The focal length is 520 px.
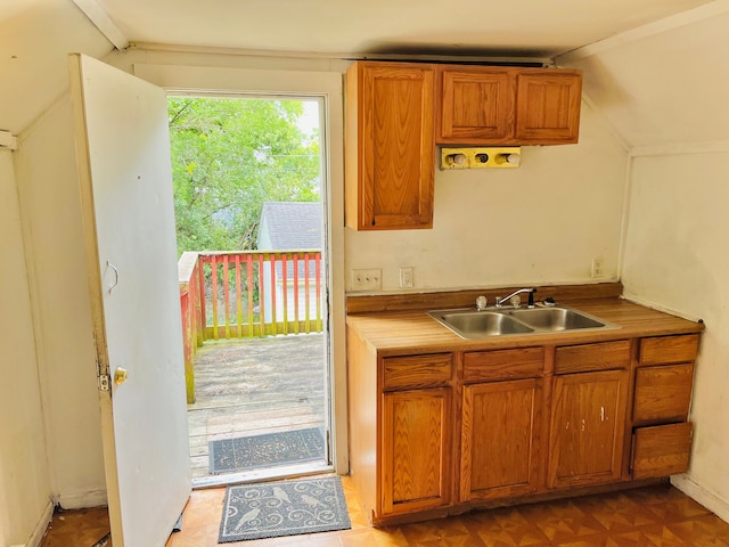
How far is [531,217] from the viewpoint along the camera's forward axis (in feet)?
9.20

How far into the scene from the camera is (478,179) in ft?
8.86

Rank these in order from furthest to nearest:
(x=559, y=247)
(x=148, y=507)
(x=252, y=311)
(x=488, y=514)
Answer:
(x=252, y=311)
(x=559, y=247)
(x=488, y=514)
(x=148, y=507)

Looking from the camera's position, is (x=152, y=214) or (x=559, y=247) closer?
(x=152, y=214)

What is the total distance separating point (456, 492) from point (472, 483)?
8 cm

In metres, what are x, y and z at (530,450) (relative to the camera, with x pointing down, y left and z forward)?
(0.80, -0.75, 2.34)

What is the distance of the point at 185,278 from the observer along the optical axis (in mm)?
3826

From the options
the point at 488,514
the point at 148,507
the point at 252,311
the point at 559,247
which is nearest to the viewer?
the point at 148,507

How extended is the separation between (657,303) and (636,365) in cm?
51

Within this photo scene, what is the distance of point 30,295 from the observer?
7.35 ft

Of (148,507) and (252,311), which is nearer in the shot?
(148,507)

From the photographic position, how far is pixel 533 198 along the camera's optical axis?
2.79 meters

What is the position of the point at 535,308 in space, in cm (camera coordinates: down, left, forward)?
(18, -90, 272)

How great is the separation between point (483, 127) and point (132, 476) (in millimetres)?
2029

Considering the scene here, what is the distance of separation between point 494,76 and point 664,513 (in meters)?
2.16

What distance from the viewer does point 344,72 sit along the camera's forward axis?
8.10 ft

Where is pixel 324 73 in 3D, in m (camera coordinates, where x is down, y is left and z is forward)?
(-0.95, 0.19, 2.44)

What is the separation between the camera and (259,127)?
6.21 meters

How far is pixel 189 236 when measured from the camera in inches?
245

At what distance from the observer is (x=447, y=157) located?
8.45 feet

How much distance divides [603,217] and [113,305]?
250 cm

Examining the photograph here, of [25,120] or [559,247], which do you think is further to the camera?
[559,247]

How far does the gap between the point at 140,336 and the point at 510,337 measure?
151 centimetres
